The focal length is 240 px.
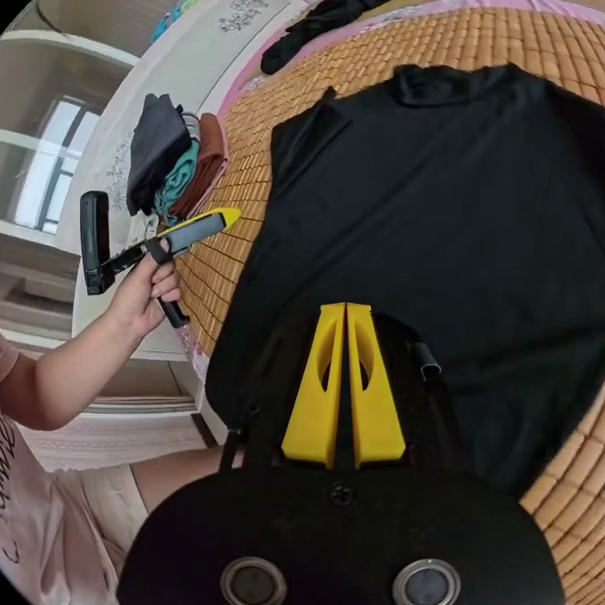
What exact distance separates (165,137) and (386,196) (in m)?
0.622

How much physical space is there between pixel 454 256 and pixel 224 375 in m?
0.365

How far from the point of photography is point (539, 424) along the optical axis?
98mm

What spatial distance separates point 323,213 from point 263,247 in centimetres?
11.0

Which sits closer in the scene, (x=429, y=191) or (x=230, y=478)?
(x=230, y=478)

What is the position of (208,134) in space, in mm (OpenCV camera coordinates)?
(-286, -472, 575)

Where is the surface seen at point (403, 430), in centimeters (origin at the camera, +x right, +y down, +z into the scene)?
(2.8, 3.7, 5.9)

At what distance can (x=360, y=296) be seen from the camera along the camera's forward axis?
22.3 centimetres

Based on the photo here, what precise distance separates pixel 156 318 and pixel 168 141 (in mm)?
492

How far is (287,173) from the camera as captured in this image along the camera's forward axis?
0.339 m

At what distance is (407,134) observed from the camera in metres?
0.210

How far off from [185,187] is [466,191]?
2.193ft

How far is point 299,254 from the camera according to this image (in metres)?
0.292

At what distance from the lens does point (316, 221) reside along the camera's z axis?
28.2 centimetres

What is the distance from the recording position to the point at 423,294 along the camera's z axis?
18.0 centimetres

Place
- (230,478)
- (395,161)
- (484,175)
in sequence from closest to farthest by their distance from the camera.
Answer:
(230,478), (484,175), (395,161)

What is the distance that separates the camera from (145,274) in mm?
278

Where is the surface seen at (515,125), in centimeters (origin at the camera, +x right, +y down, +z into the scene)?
(18.8, -16.9, 12.7)

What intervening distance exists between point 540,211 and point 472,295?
3.61 inches

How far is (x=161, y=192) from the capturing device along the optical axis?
1.916 feet

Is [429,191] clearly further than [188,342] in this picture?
No

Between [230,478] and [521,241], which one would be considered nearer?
[230,478]

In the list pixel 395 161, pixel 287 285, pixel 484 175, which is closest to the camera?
pixel 484 175
